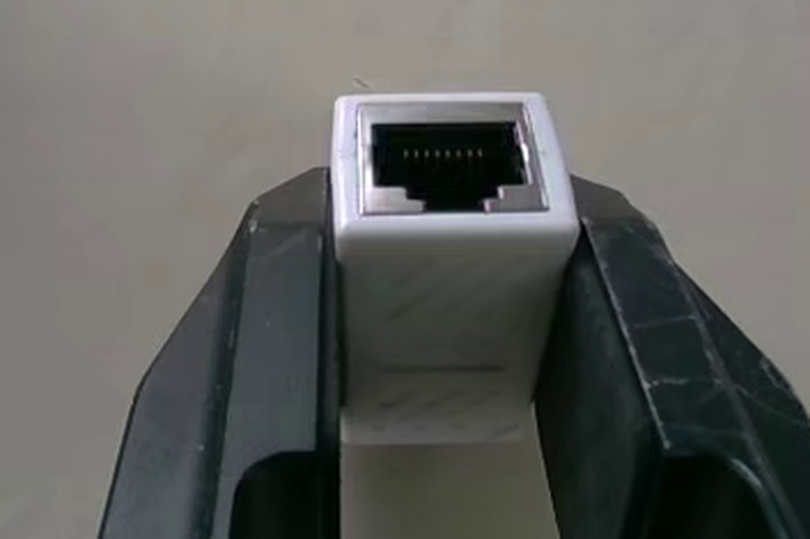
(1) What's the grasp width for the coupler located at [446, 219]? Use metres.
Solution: around 0.019 m
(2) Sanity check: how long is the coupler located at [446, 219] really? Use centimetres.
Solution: around 3.5 cm
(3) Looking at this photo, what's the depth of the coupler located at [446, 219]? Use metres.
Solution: around 0.076 m
